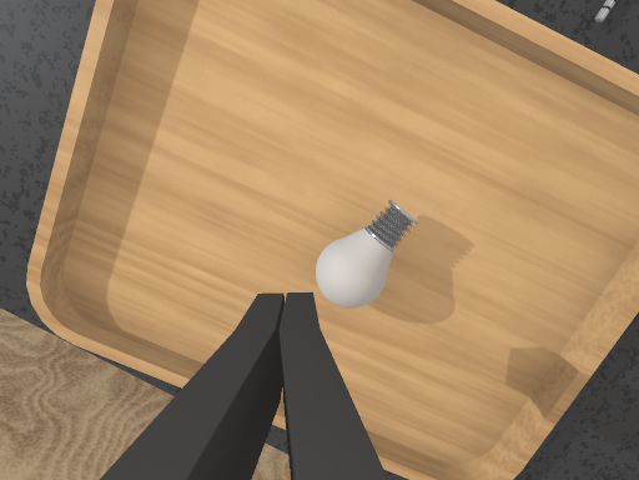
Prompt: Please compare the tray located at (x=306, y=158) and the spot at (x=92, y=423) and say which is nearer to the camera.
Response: the tray located at (x=306, y=158)

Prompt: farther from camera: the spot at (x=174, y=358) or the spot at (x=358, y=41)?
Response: the spot at (x=174, y=358)

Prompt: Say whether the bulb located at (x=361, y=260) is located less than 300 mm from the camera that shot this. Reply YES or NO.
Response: YES

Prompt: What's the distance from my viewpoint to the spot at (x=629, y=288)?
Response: 170 mm

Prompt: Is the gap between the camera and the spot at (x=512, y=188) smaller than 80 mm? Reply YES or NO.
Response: NO

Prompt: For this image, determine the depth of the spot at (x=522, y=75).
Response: 160 mm

